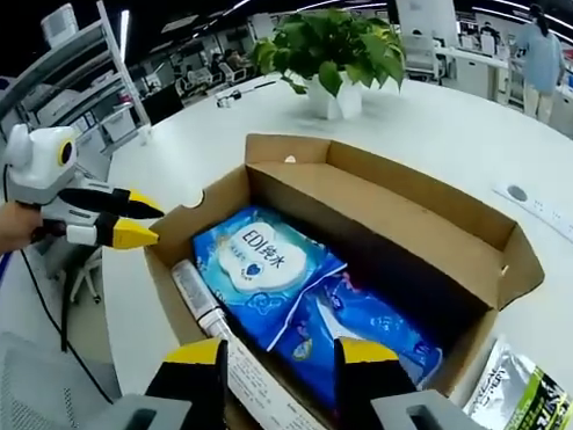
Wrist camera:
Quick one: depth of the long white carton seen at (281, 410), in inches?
Approximately 4.3 inches
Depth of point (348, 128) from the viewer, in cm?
Approximately 52.0 centimetres
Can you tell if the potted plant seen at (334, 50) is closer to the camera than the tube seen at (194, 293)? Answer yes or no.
No
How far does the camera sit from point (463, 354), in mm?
Approximately 94 millimetres
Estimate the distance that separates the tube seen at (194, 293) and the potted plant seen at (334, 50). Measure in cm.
Approximately 51.1 centimetres
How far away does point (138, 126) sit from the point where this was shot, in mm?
Approximately 1777 millimetres
